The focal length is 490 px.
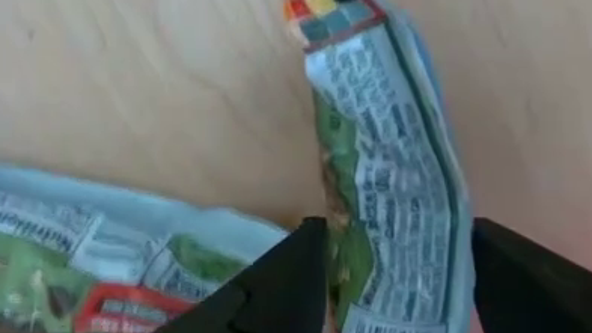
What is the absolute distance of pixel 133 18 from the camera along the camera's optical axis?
127 mm

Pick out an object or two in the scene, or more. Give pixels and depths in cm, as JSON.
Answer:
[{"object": "silvery granola bar", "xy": [387, 183], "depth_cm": 9.9}]

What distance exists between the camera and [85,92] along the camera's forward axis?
0.434ft

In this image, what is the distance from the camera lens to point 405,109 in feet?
0.311

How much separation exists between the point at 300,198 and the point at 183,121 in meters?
0.037

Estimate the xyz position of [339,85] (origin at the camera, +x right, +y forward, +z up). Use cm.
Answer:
(0.9, 9.3, 1.6)

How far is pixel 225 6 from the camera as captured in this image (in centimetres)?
12.5

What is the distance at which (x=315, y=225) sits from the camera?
0.101 metres

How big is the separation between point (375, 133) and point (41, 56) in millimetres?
90

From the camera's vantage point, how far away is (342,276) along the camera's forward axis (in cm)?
10.9

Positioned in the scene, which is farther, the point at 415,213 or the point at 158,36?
the point at 158,36

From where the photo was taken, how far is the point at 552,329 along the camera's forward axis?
68 mm

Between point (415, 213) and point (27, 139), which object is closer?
point (415, 213)

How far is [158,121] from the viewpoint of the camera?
13.3 centimetres

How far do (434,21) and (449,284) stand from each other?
6.6cm

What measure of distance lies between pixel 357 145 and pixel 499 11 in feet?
0.194

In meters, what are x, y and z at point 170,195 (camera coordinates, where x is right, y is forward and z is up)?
(-0.033, 0.138, -0.008)

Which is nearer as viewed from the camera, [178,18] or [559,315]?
[559,315]
